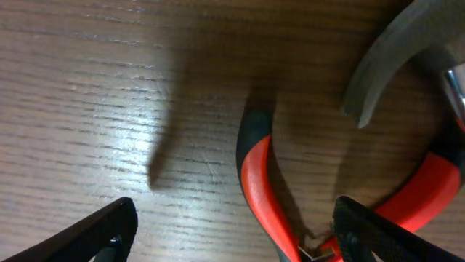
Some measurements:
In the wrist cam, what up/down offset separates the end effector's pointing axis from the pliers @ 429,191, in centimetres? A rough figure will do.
1 up
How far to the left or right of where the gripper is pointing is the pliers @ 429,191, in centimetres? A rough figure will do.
8 to the right
